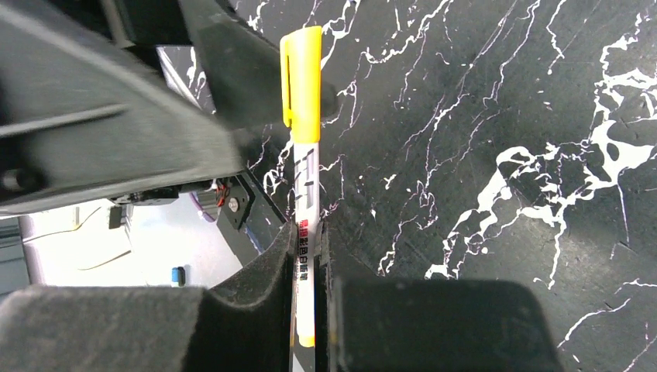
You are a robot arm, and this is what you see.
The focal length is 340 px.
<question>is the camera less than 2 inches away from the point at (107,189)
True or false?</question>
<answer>False.</answer>
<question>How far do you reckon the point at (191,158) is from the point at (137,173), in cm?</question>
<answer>2.0 centimeters.</answer>
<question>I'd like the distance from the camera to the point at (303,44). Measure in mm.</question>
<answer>117 millimeters.</answer>
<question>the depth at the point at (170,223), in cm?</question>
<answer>67.9 centimeters.</answer>
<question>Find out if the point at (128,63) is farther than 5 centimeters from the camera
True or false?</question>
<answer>True.</answer>
